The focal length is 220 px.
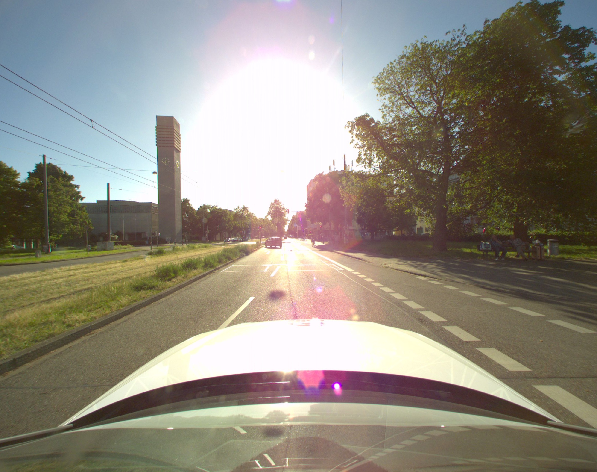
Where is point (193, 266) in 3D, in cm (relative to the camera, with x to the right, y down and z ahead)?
(-464, 132, 949)

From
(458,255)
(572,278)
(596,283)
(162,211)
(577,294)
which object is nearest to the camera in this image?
(577,294)

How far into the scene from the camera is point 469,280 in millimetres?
7240

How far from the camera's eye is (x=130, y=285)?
6379 mm

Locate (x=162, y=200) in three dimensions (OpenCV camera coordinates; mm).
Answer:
(-43872, -10574, 69987)

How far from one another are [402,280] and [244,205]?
73.9 m

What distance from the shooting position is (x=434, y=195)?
46.3 ft

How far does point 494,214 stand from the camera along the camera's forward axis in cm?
1982

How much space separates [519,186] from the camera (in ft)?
42.4

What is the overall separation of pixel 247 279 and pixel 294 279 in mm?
1665

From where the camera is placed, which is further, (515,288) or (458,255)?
(458,255)

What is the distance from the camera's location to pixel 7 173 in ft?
134

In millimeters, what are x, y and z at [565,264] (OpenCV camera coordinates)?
(10363, 1148, 8809)

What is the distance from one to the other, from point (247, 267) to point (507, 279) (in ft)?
32.4

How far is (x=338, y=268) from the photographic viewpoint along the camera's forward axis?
10.0 meters

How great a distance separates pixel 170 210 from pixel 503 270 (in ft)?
261

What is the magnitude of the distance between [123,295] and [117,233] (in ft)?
317

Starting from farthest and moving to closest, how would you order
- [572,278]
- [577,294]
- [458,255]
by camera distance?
[458,255] → [572,278] → [577,294]

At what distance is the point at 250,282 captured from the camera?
7147 mm

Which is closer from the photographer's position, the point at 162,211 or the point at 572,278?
the point at 572,278

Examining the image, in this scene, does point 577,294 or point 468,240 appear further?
point 468,240

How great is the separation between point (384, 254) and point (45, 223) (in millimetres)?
38916

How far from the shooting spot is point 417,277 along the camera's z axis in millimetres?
7762
